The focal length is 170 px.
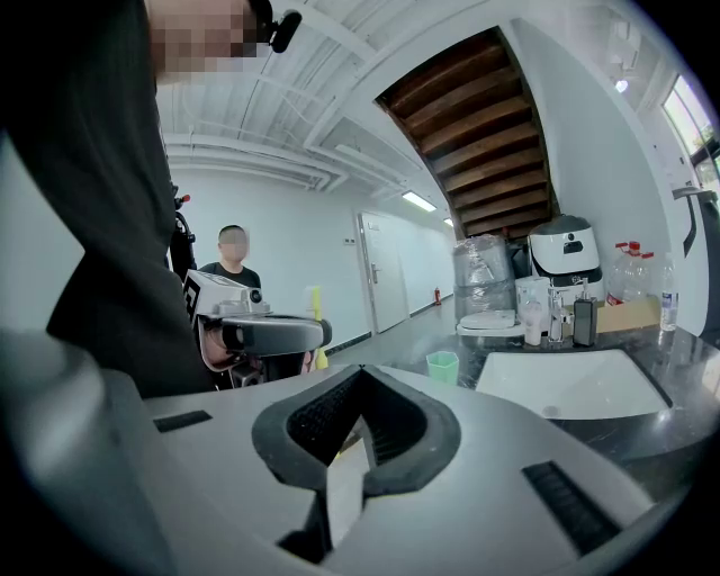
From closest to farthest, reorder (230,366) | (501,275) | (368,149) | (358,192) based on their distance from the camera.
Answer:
(230,366)
(501,275)
(368,149)
(358,192)

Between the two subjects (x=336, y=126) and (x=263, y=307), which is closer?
(x=263, y=307)

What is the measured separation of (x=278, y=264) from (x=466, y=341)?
1.847 meters

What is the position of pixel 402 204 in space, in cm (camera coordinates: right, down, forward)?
(90.4, -178.9, 356.6)

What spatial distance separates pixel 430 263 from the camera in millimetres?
4041

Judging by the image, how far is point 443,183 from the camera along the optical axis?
1762 millimetres

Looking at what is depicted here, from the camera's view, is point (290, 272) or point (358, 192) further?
point (358, 192)

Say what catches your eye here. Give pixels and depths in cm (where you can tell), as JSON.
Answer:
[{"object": "cup", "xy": [442, 367], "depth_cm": 28.8}, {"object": "toothbrush", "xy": [316, 311]}]

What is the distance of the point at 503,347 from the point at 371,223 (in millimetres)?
2679

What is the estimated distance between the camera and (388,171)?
2.148 m

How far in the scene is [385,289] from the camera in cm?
283.2

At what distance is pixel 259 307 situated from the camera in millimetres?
195

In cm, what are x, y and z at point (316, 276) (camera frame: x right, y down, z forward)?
(-56.5, -9.5, 208.2)

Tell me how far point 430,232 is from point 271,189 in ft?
12.682

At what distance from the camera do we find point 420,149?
1.438m

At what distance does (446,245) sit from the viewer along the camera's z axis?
16.137 ft

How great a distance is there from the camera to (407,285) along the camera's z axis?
10.884 ft

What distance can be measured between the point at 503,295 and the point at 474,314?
0.304 meters
